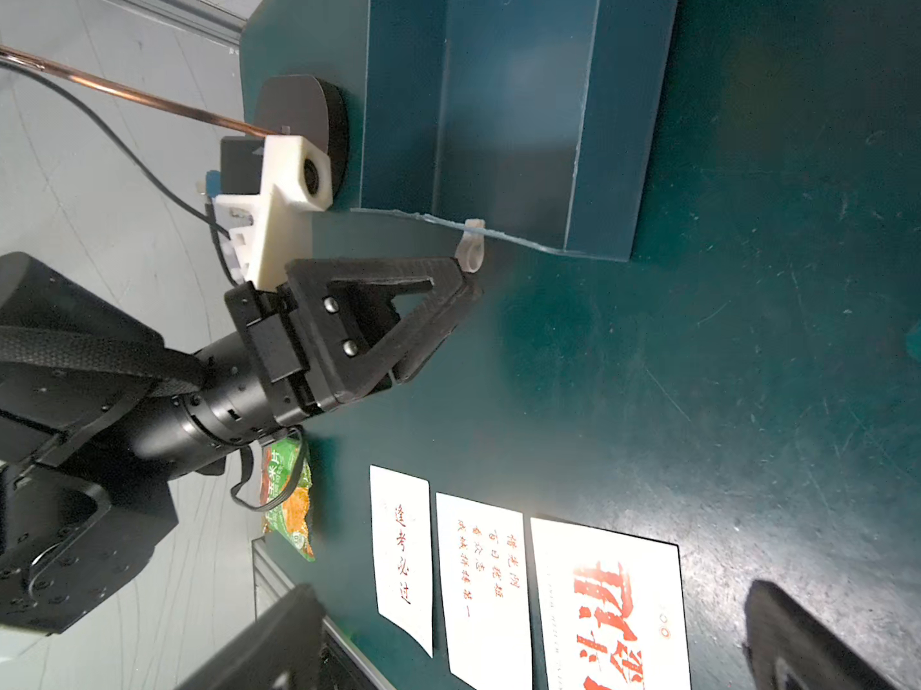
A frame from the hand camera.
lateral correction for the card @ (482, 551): left
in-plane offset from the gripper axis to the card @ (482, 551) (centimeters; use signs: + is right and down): [-3.1, 17.3]
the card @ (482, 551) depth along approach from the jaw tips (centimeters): 17.1
